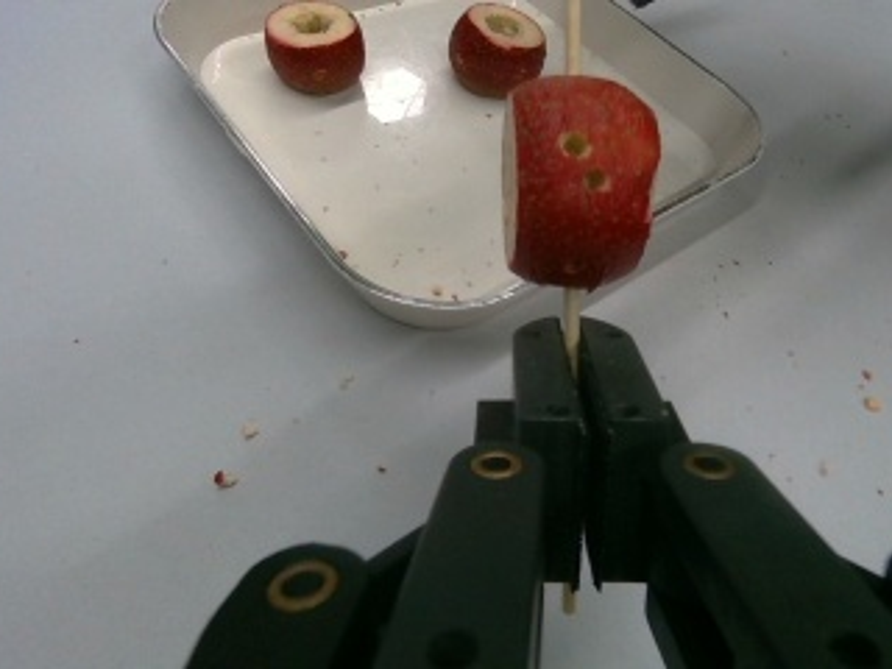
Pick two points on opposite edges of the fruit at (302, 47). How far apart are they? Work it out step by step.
Actual size ≈ 2.8 cm
Edge pixels: (266, 47), (363, 47)
Size in pixels = 363 − 266 = 97 px
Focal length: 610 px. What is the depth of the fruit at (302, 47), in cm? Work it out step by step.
Distance from the camera = focal length × actual size / size in pixels = 610 × 2.8 / 97 = 17.6 cm
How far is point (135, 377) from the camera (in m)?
0.131
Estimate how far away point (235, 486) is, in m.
0.122
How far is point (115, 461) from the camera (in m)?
0.120
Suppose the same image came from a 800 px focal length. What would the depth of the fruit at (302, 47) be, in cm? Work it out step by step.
Distance from the camera = focal length × actual size / size in pixels = 800 × 2.8 / 97 = 23.1 cm
